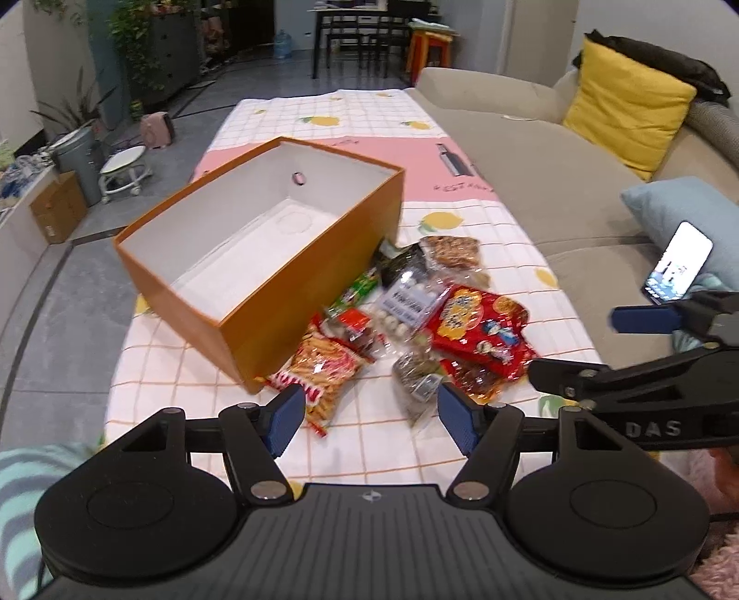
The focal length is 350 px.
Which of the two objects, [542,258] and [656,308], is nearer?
[656,308]

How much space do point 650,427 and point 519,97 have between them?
1.342 meters

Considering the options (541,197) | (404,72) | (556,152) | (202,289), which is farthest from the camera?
(404,72)

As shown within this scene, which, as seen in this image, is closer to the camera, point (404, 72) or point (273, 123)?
point (273, 123)

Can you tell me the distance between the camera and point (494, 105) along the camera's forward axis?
3.310 feet

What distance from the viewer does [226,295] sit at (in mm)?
408

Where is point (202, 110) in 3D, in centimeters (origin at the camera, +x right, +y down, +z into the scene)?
(-135.9, -160.9, 220.3)

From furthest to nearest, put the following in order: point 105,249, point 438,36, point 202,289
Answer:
point 438,36 > point 105,249 > point 202,289

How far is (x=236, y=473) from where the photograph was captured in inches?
2.54

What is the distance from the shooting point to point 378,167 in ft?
1.372

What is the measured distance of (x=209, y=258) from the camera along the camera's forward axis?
0.448 m

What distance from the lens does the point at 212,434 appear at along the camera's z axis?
0.286ft

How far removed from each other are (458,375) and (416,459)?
0.317 feet

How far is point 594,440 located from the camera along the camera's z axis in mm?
75

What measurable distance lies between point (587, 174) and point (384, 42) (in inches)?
131.24

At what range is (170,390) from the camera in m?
0.317

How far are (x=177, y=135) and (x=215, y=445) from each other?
2484 millimetres

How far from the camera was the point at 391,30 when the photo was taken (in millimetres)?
2672

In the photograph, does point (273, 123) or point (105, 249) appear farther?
point (105, 249)

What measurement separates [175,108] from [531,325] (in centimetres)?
329.6

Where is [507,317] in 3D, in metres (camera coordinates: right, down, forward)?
(0.141, 0.009, 0.340)

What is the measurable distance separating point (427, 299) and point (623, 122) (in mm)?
1002

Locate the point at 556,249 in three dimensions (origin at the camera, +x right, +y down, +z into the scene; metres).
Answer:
(0.322, -0.105, 0.534)
